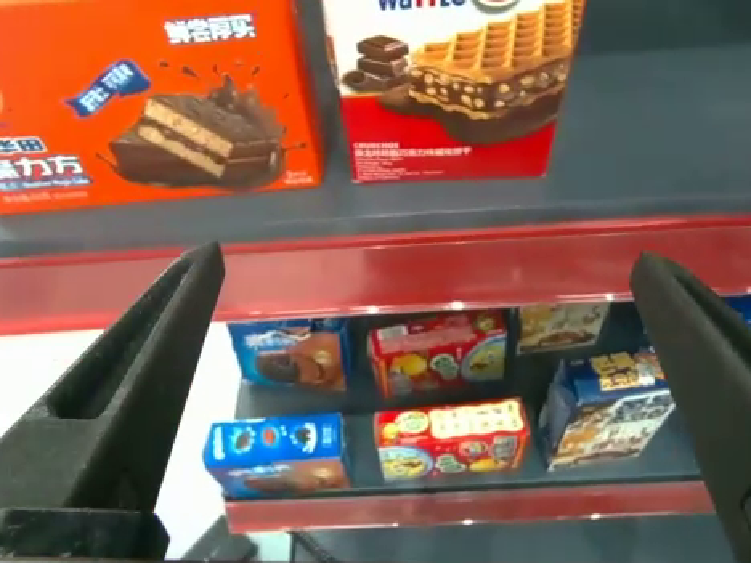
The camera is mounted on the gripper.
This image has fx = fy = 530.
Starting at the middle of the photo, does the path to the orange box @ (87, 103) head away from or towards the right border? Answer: Away from
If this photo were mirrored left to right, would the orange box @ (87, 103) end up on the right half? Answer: Yes
